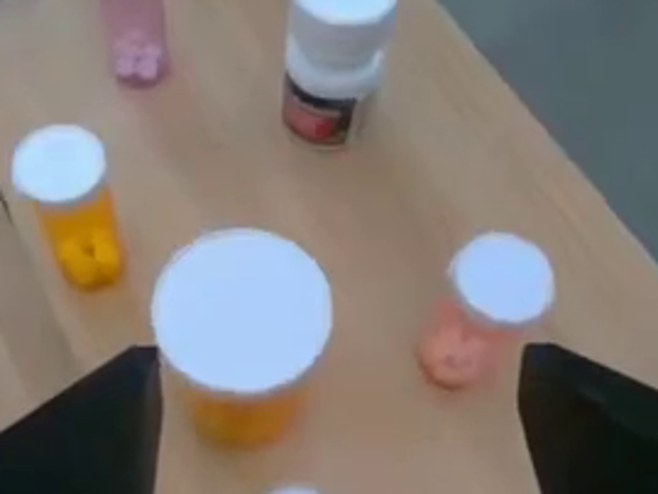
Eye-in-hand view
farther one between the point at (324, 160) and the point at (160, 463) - The point at (324, 160)
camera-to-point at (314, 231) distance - 28.4 cm
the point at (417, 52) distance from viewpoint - 32.8 cm
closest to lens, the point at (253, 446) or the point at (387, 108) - The point at (253, 446)
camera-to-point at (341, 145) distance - 29.9 cm
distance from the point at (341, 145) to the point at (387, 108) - 2.8 cm
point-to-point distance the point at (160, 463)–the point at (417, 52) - 19.0 cm
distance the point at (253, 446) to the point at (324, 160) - 11.1 cm
